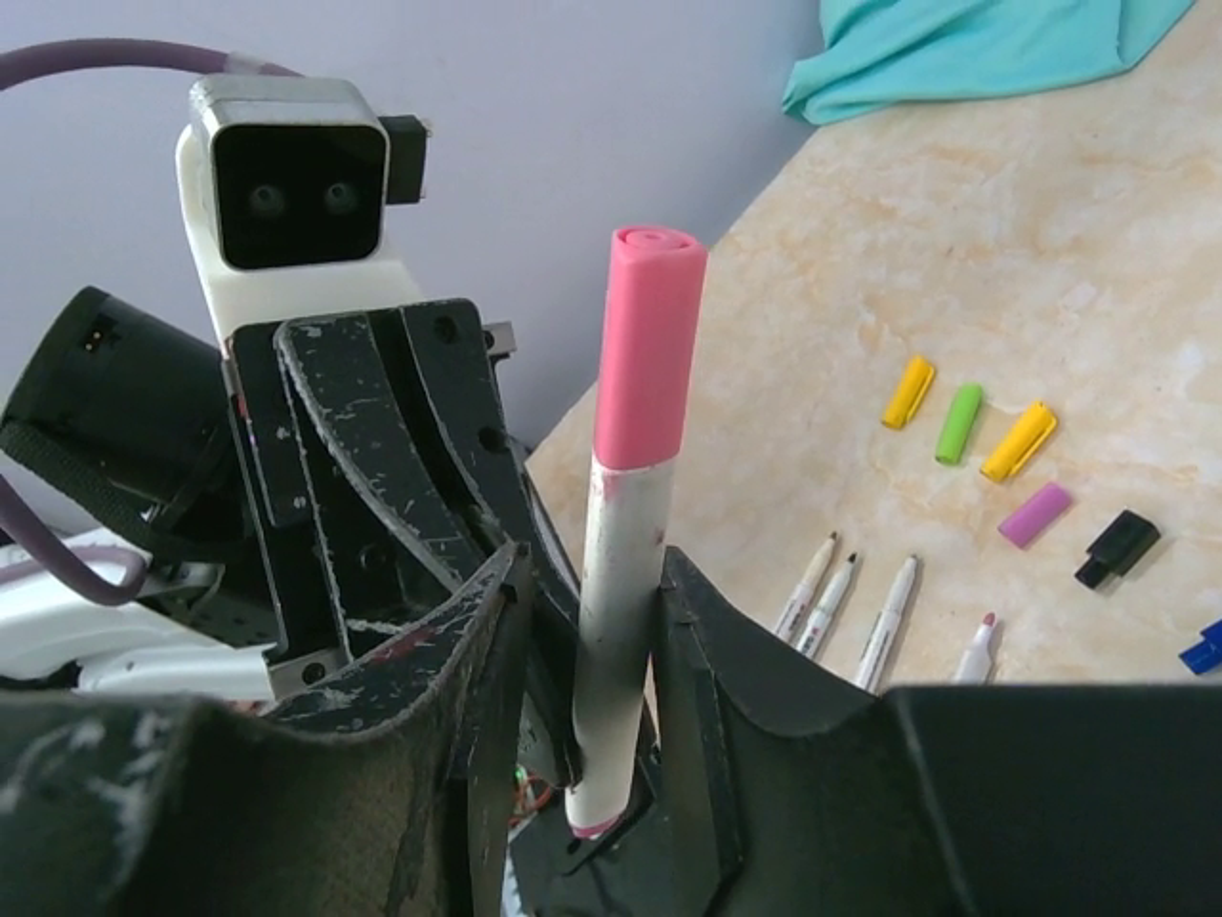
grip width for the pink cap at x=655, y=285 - 11 mm
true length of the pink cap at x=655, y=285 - 31 mm
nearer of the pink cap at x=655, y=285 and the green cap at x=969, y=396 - the pink cap
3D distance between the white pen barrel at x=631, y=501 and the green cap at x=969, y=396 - 325 mm
